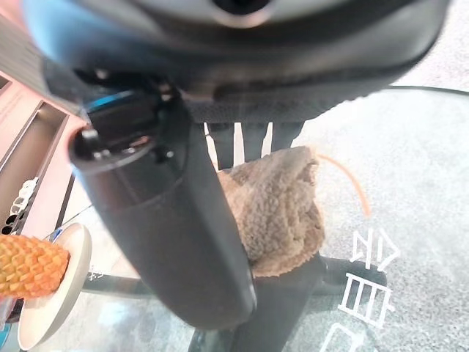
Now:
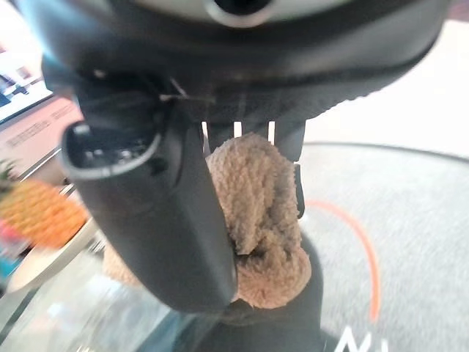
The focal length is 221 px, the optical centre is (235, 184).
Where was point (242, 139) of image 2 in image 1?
moved
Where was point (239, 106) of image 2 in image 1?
on the gripper
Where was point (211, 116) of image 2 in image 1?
on the gripper
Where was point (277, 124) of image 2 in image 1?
on the gripper
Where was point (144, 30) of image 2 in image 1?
on the gripper
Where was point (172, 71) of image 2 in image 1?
on the gripper
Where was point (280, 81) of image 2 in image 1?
on the gripper
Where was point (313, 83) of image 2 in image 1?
on the gripper
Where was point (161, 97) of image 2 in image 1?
on the gripper
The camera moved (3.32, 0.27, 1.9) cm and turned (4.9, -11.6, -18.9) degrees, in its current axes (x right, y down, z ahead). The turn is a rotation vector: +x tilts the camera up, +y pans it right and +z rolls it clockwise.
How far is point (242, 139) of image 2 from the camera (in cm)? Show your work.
Same point in image 1: it moved, so can't triangulate
Depth by eye ≈ 8.1 cm
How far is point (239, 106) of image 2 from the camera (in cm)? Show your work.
Same point in image 1: it moves with the camera, so can't triangulate
Depth by eye ≈ 6.0 cm
